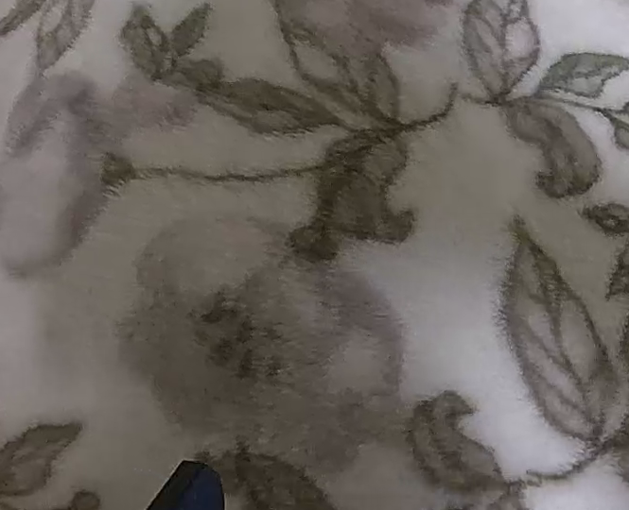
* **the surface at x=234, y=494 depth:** 0.13m.
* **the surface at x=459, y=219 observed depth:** 0.15m.
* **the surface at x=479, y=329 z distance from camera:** 0.14m.
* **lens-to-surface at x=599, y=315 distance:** 0.14m.
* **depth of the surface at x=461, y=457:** 0.13m.
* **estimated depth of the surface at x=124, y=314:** 0.15m.
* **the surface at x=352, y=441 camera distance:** 0.13m.
